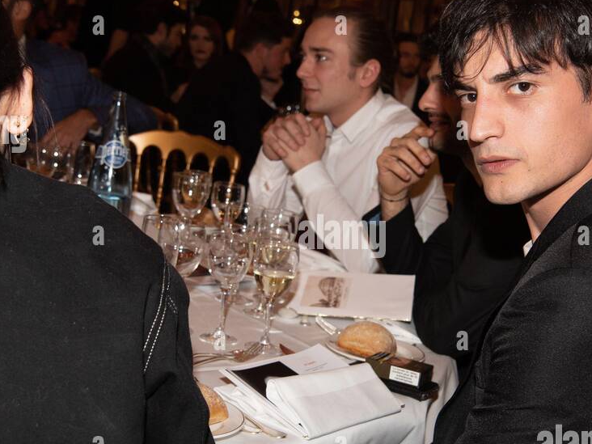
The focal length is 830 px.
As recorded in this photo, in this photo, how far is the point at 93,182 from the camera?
244cm

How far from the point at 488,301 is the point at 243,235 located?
1.95ft

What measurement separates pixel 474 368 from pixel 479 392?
8 cm

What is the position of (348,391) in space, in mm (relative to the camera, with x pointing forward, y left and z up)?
(1530, -99, -318)

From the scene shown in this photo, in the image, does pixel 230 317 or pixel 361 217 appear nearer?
pixel 230 317

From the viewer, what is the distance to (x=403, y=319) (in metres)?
1.94

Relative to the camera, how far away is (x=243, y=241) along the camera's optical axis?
6.02 feet

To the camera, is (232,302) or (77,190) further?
(232,302)

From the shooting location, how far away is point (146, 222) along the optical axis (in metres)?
2.09

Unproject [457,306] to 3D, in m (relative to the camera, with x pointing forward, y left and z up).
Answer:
(1.85, -0.36, -0.19)

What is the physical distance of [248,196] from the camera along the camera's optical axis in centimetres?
321

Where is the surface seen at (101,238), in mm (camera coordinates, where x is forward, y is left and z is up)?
(959, 221, -20)

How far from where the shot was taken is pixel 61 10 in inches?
562

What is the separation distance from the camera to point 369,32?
3.26 m

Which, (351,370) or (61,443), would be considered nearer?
(61,443)

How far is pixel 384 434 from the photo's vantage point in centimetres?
154

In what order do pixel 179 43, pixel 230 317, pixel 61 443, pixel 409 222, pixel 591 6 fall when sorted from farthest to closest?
pixel 179 43 > pixel 409 222 > pixel 230 317 > pixel 591 6 > pixel 61 443

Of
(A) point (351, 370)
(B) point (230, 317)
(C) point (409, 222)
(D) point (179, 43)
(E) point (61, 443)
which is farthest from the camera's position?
(D) point (179, 43)

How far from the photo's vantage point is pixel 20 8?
11.3ft

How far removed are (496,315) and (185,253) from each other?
0.84 meters

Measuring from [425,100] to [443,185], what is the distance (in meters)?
0.83

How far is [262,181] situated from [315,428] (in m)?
1.83

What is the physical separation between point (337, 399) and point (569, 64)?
703 mm
